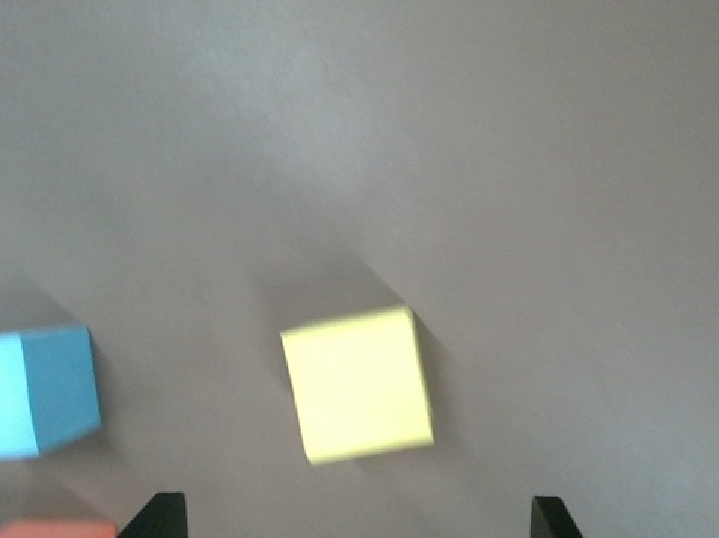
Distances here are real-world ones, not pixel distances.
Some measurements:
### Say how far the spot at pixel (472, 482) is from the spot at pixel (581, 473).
Roughly 6.2 cm

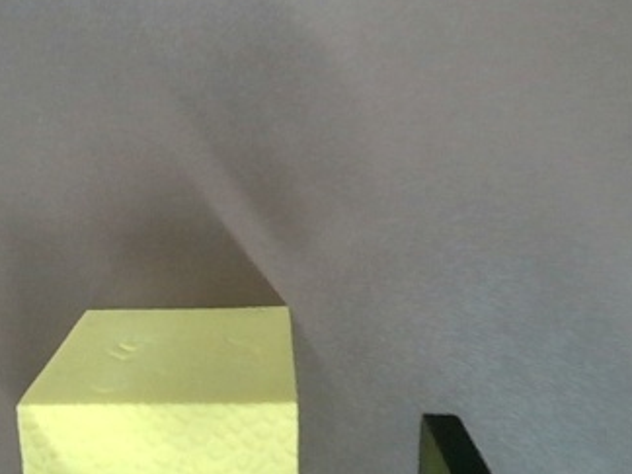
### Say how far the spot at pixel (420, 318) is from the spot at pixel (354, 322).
Roughly 1.9 cm

